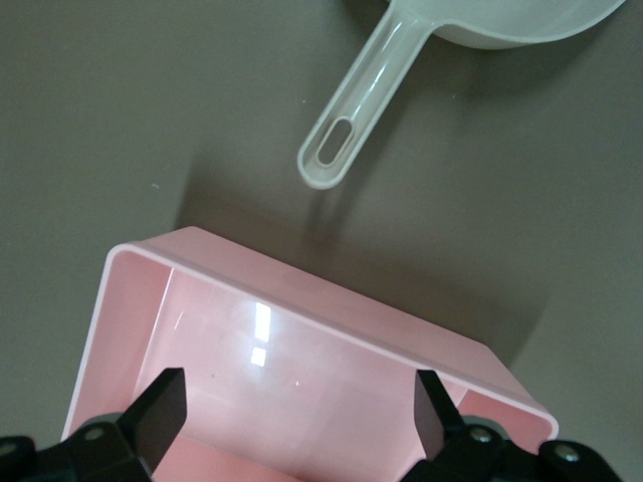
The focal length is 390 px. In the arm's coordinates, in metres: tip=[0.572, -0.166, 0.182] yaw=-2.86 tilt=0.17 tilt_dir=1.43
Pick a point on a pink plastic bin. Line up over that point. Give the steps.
Pink plastic bin: at (299, 366)
Spot straight below the gripper: (327, 265)
Offset right in the image: about -0.027 m
Offset up in the image: about -0.100 m
Image right, in the arm's axes = (cos(yaw), sin(yaw)) = (cos(-2.86), sin(-2.86)) = (-0.961, -0.278)
Image up, in the arm's axes = (-sin(yaw), cos(yaw)) = (0.278, -0.961)
Move = offset right * image right + offset up * image up = -0.027 * (-0.961, -0.278) + (-0.100) * (0.278, -0.961) = (-0.002, 0.104) m
Goal = tip + move = (0.572, -0.166) + (-0.002, 0.104) = (0.570, -0.062) m
Length of the move = sqrt((-0.002)^2 + 0.104^2) = 0.104 m
Lined up to begin with (within 0.02 m)? 0.104 >= 0.02, so no
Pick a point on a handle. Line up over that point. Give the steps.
Handle: at (394, 50)
Spot straight below the gripper: (327, 265)
Offset right in the image: about 0.047 m
Offset up in the image: about 0.157 m
Image right, in the arm's axes = (cos(yaw), sin(yaw)) = (cos(-2.86), sin(-2.86)) = (-0.961, -0.278)
Image up, in the arm's axes = (-sin(yaw), cos(yaw)) = (0.278, -0.961)
Move = offset right * image right + offset up * image up = 0.047 * (-0.961, -0.278) + 0.157 * (0.278, -0.961) = (-0.002, -0.164) m
Goal = tip + move = (0.572, -0.166) + (-0.002, -0.164) = (0.570, -0.330) m
Length of the move = sqrt((-0.002)^2 + (-0.164)^2) = 0.164 m
Lined up to begin with (within 0.02 m)? 0.164 >= 0.02, so no
